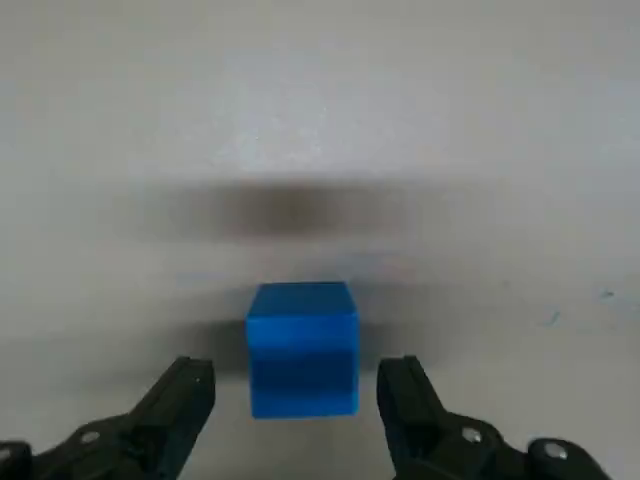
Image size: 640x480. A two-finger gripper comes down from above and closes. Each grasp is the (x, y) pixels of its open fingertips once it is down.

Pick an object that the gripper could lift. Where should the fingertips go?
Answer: [[234, 341], [370, 336]]

